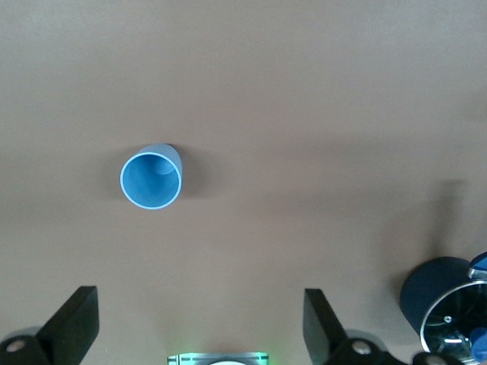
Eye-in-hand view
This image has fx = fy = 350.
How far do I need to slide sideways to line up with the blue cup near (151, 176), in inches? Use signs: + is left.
4.0

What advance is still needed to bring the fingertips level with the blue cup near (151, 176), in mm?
380

